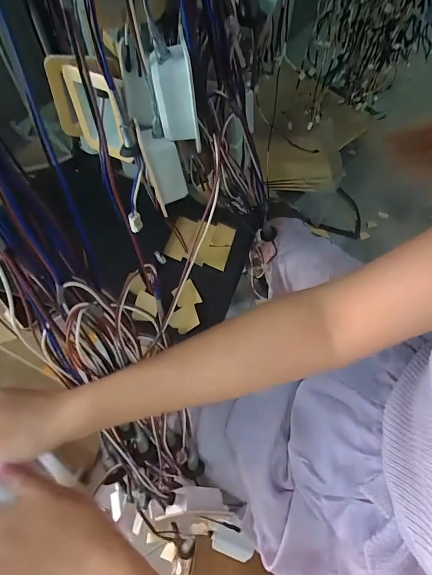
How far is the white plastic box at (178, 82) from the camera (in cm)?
26.8
